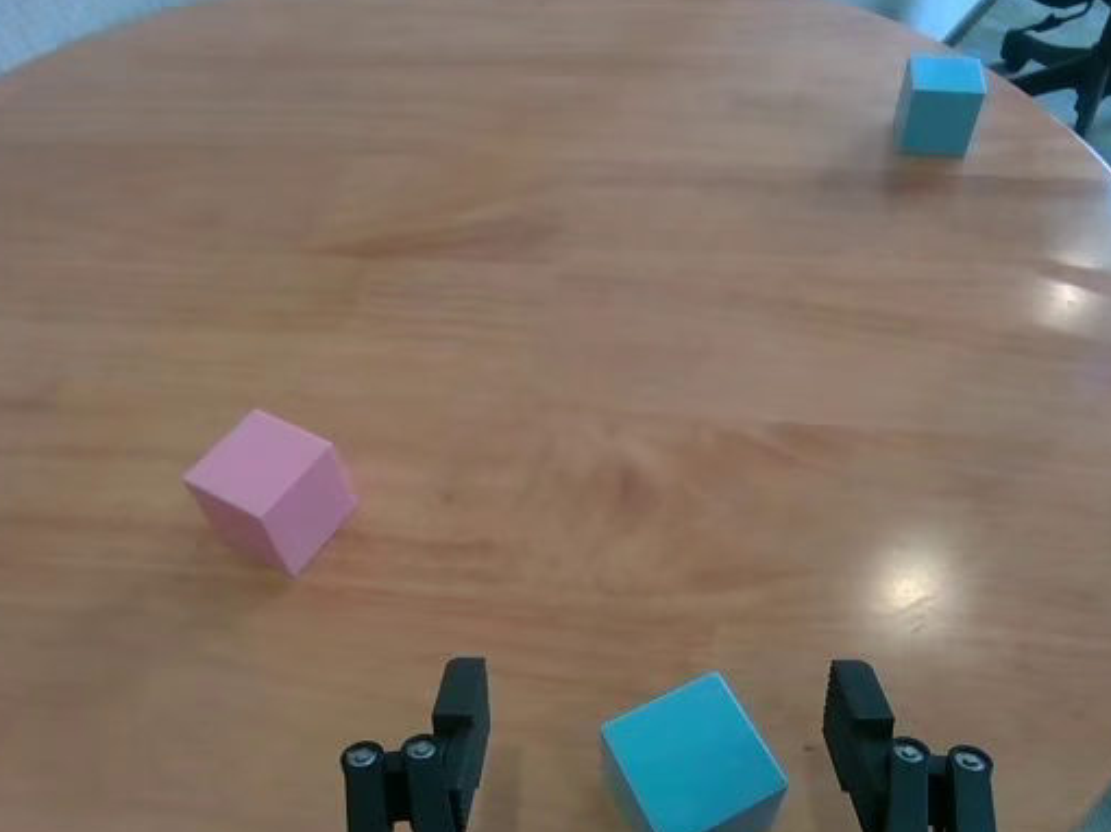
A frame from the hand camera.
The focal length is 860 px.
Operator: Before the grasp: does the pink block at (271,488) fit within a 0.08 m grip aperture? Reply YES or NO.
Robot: YES
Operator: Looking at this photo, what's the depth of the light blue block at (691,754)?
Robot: I'd estimate 0.181 m.
